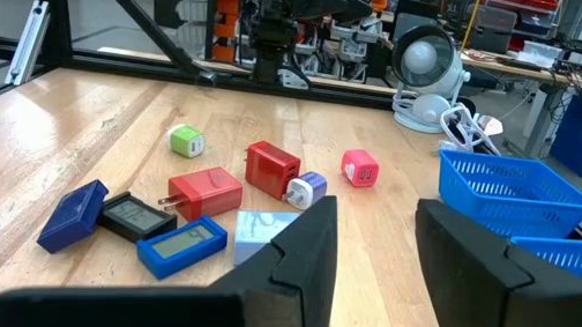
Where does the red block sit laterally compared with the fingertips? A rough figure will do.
Approximately 138 millimeters to the left.

